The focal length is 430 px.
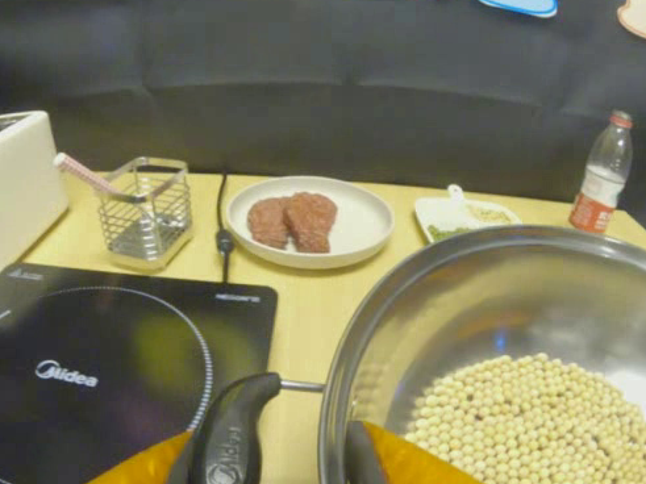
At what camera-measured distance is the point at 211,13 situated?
0.536 metres

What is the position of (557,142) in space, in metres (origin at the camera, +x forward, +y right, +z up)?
(0.650, 0.422, 0.198)

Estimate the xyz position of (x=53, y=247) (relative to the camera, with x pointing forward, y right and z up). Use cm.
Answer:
(48.5, -36.2, -0.8)

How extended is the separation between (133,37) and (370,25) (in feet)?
1.210

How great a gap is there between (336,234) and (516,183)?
0.373 meters

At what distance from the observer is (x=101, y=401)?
0.240 m

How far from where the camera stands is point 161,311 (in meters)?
0.332

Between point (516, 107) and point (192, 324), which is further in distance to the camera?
point (516, 107)

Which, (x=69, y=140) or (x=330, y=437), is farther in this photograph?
(x=69, y=140)

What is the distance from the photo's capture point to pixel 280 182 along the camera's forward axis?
0.619 m

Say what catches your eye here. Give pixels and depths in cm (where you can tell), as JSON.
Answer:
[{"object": "wire basket", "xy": [149, 211]}, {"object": "steel pot", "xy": [544, 295], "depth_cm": 24.8}, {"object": "black induction cooktop", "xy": [73, 388], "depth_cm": 24.4}]

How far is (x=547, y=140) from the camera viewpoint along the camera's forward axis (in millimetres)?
647

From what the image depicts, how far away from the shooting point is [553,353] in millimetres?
251

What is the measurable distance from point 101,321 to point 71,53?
544 millimetres

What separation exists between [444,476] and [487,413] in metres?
0.136

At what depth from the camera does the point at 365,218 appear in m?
0.590

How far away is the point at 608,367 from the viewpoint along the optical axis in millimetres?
237

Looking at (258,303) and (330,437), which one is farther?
(258,303)
